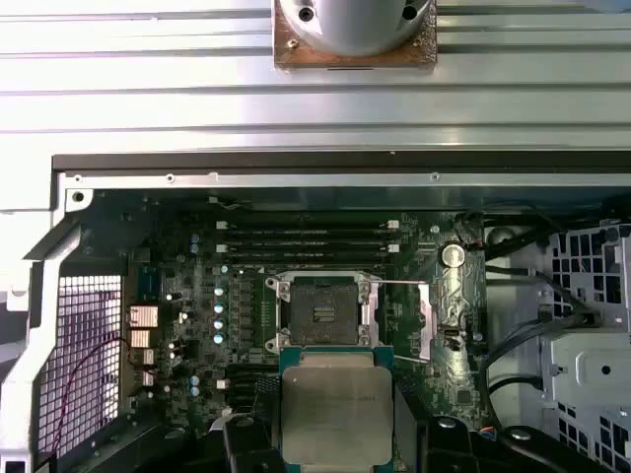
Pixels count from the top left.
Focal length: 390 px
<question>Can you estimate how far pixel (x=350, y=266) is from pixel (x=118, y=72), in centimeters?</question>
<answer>29.7 centimeters</answer>
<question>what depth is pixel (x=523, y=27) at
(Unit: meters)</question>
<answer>0.379 meters</answer>
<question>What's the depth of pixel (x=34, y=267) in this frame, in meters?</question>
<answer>0.217 meters</answer>
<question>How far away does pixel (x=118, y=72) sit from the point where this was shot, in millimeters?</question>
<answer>384 millimeters</answer>
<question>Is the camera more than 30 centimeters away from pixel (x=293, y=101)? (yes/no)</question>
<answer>Yes</answer>
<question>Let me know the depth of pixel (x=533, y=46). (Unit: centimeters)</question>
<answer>37.7 centimeters</answer>
